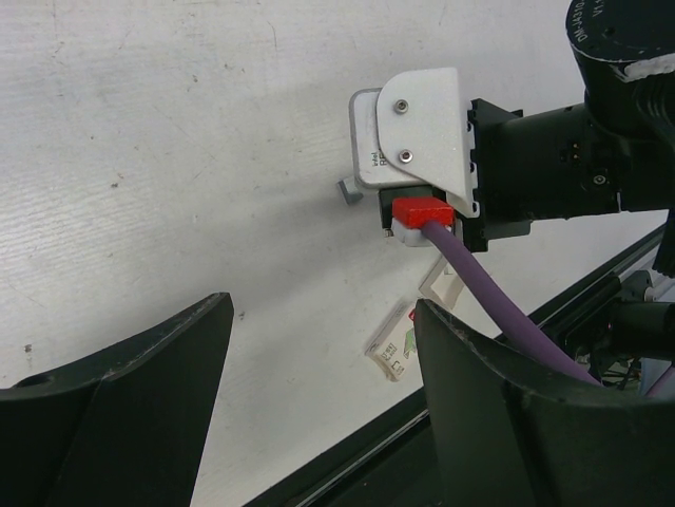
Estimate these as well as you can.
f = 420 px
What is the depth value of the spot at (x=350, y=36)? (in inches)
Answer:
Roughly 13 in from the viewpoint.
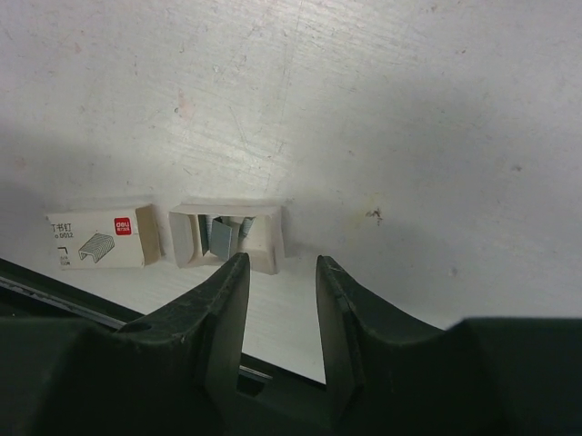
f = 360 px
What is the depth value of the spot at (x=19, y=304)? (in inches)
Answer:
Roughly 9 in from the viewpoint.
